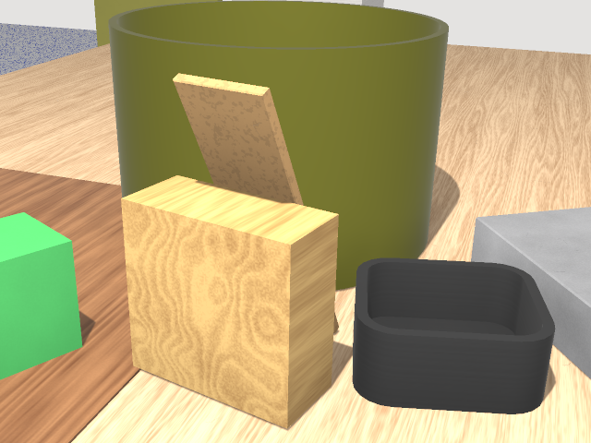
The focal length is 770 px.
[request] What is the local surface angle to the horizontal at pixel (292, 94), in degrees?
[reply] 90
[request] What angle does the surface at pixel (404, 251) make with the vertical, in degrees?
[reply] 1
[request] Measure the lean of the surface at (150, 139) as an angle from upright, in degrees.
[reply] 0
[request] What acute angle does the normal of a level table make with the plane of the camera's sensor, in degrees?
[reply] 22
